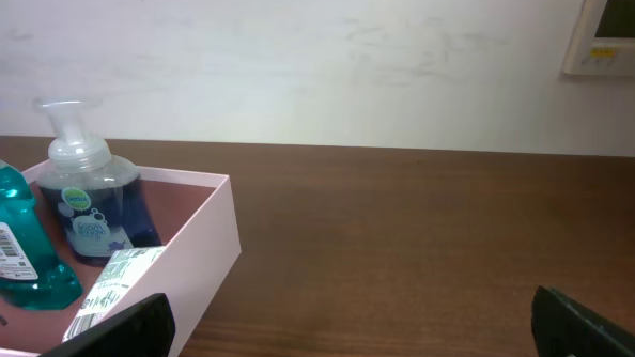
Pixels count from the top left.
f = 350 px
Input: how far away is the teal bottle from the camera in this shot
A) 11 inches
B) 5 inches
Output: A
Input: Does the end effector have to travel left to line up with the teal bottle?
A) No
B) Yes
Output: B
